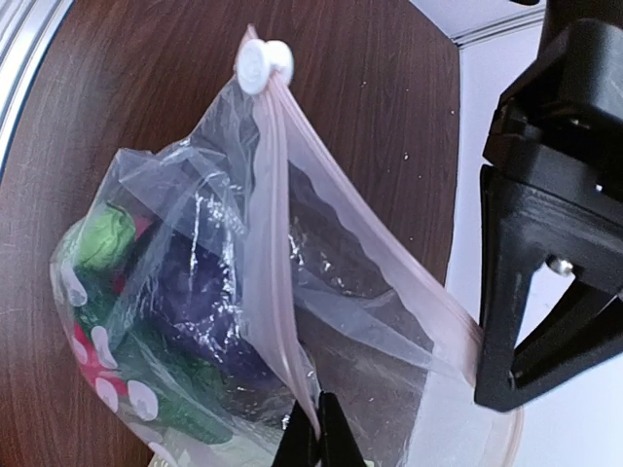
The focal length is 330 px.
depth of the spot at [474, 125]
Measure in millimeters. It's roughly 650 mm from the lens.
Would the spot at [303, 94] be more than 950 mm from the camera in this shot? No
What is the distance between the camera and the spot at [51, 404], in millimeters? Around 227 mm.
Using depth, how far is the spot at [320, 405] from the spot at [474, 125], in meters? The distance is about 0.723 m.
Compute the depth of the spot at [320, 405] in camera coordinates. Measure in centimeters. Around 8.4 cm.
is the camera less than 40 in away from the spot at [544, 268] Yes
